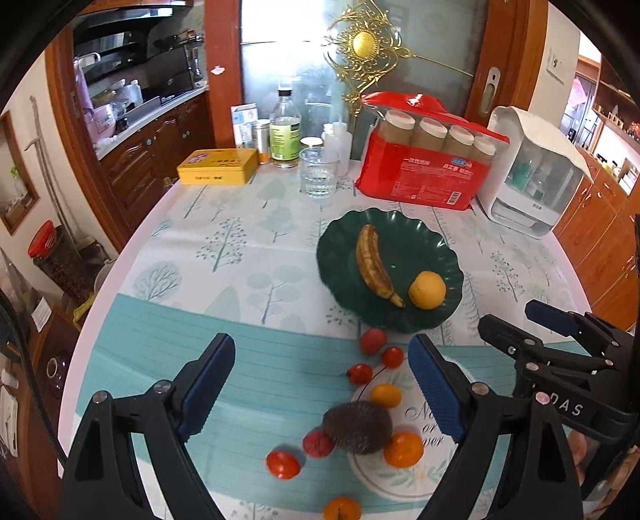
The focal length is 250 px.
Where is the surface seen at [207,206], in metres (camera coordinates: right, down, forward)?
(-0.231, -0.136, 0.464)

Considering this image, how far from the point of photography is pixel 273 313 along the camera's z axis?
32.7 centimetres

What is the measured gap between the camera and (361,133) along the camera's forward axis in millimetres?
589

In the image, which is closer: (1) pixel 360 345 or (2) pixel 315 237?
(1) pixel 360 345

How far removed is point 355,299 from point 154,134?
1587mm

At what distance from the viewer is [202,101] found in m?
1.50

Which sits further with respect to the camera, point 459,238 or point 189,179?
point 189,179

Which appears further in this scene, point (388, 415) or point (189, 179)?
point (189, 179)

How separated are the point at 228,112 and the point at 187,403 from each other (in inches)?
27.07

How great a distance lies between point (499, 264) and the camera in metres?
0.41

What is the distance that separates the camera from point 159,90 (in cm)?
112.4

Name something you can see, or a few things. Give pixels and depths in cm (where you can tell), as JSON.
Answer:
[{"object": "small yellow fruit", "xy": [385, 395], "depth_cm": 24.3}, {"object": "dark green scalloped plate", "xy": [340, 239], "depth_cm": 40.2}, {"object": "yellow-orange round fruit", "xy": [427, 289], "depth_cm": 31.0}, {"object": "spotted banana", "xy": [371, 265], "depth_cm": 33.7}, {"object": "glass", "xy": [317, 173]}, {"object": "yellow tin", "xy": [218, 166], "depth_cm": 48.3}]

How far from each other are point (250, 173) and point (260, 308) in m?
0.35

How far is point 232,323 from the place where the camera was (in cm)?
31.4

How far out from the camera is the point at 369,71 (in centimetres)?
44.7

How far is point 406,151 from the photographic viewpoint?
392 millimetres

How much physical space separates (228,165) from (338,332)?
0.42 meters

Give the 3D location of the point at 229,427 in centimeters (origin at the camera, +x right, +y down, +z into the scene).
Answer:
(-10.3, 18.1, 23.0)
